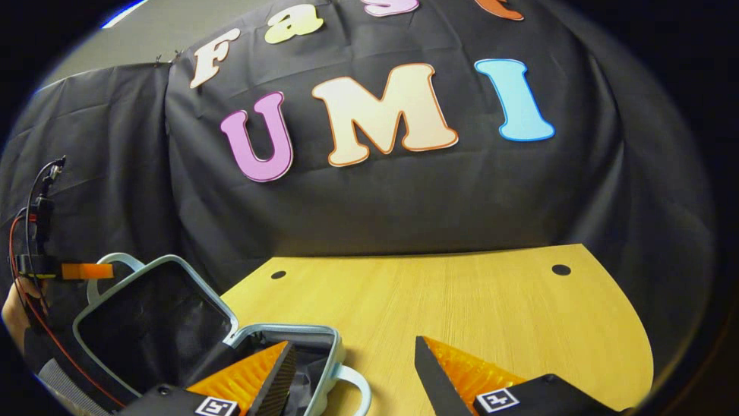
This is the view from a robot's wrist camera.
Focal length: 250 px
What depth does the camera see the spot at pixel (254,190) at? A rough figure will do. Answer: 72cm.
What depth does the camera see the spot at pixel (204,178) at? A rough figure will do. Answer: 72cm.
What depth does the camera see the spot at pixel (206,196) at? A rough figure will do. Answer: 74cm.
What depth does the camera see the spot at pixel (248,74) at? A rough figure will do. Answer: 66cm.
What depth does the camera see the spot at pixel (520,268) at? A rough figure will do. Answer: 53cm.
